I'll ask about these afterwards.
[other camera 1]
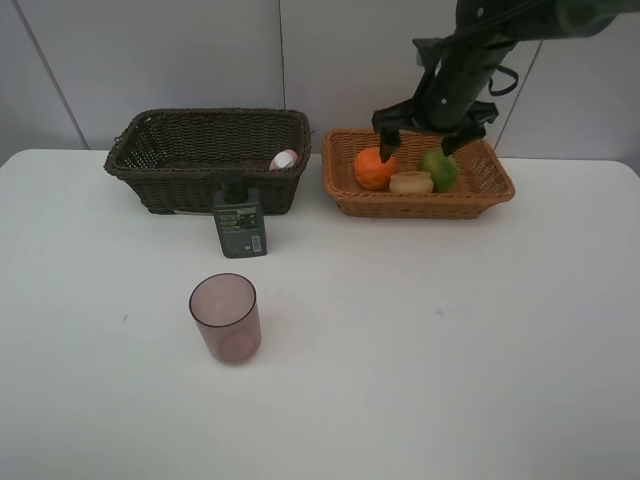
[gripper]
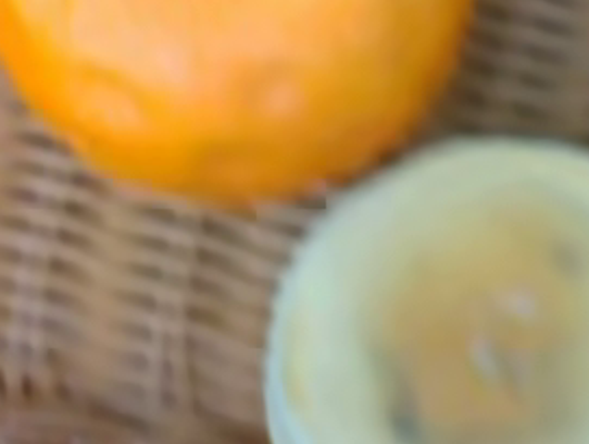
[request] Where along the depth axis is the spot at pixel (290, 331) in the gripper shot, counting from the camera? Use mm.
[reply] Somewhere near 196 mm.
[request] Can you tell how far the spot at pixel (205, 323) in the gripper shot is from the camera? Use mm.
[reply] It's roughly 238 mm from the lens.
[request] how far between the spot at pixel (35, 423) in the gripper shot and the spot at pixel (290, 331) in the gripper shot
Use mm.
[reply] It comes to 59 mm.
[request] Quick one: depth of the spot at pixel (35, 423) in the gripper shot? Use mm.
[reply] 231 mm, roughly.
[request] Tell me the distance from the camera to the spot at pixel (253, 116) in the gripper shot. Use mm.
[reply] 185 mm from the camera.
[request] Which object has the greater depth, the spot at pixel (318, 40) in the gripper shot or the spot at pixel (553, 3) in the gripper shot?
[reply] The spot at pixel (553, 3) in the gripper shot is the more distant one.
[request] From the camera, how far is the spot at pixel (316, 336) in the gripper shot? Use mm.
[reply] 193 mm.
